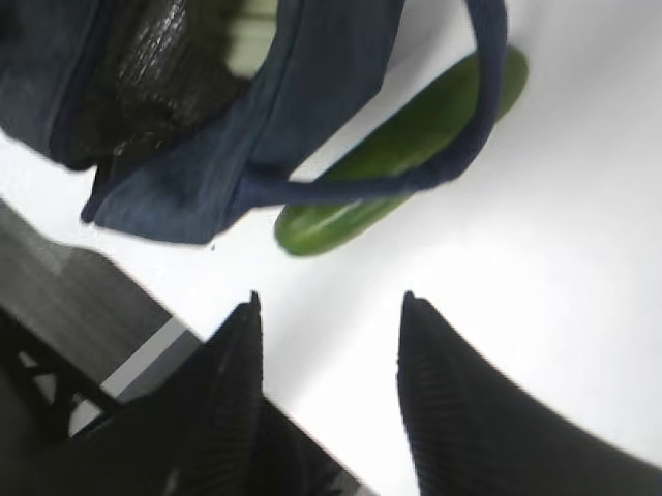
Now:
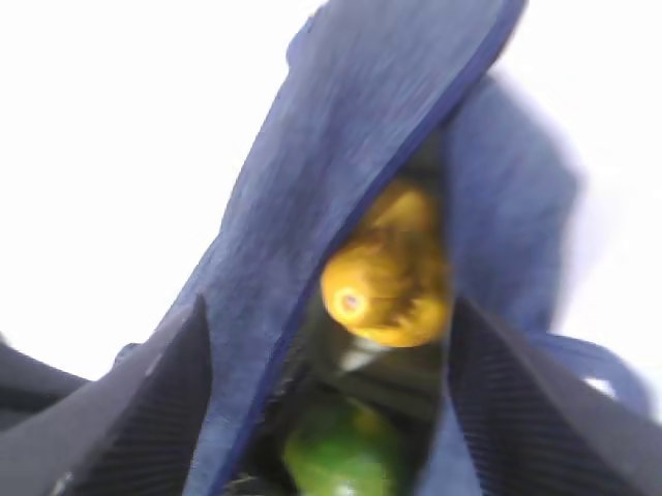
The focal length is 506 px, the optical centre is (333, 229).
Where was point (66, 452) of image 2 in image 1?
on the gripper
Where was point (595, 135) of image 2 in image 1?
out of view
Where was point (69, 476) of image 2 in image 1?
on the gripper
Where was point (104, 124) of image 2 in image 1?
out of view
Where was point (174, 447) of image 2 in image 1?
on the gripper
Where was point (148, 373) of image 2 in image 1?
on the gripper
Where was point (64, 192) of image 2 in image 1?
out of view
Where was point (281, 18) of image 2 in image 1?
out of view
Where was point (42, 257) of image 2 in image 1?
out of view
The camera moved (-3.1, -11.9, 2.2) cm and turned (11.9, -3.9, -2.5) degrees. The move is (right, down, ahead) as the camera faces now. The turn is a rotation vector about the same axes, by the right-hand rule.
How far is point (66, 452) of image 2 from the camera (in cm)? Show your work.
Same point in image 1: it moves with the camera, so can't triangulate
Depth ~ 6.5 cm
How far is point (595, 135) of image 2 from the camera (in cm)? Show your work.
Same point in image 1: out of view, so can't triangulate
Depth ~ 29.2 cm
